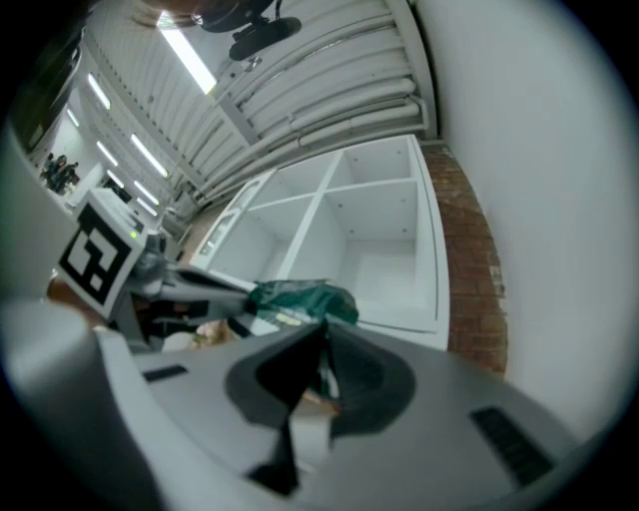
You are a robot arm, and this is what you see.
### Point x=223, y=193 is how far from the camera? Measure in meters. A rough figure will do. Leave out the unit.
2.09

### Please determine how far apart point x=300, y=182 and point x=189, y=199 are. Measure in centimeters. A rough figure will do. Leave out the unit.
355

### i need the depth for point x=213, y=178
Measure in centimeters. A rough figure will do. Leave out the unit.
188

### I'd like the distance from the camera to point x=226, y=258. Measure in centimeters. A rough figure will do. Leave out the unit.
57

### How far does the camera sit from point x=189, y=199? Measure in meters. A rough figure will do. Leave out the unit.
2.66

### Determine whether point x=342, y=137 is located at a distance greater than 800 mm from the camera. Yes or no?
Yes

